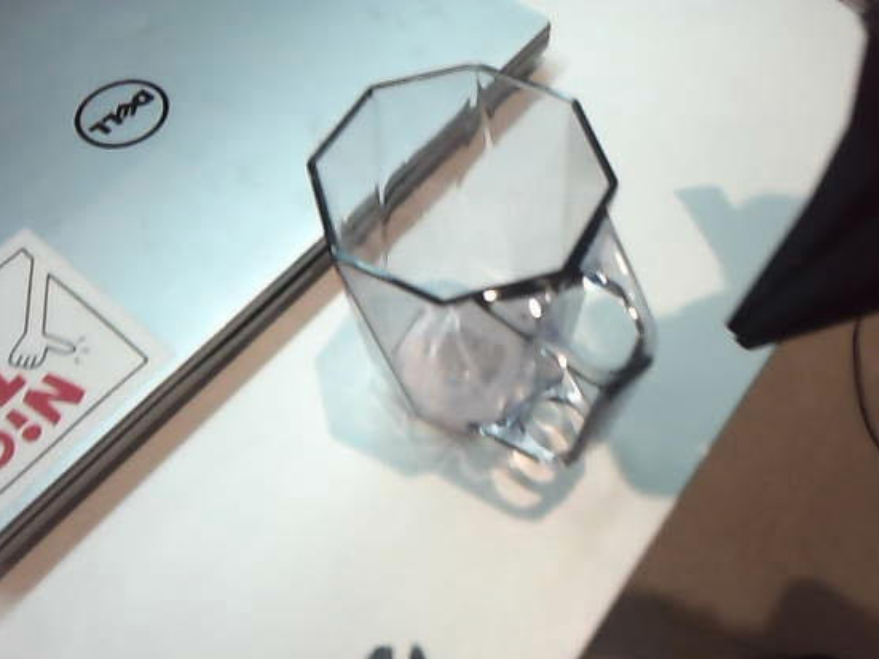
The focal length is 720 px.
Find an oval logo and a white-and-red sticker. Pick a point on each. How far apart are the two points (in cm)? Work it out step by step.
Oval logo: at (125, 110), depth ≈ 31.3 cm
White-and-red sticker: at (47, 355), depth ≈ 26.1 cm
Difference across the image ≈ 10.7 cm
Depth difference = 31.3 − 26.1 = 5.2 cm
Distance = √(difference across the image² + depth difference²) = √(10.7² + 5.2²) = 11.9 cm
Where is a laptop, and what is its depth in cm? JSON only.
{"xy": [131, 216], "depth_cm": 28.9}
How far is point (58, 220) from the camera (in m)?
0.287
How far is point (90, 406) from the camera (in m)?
0.252
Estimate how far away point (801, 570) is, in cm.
93.9
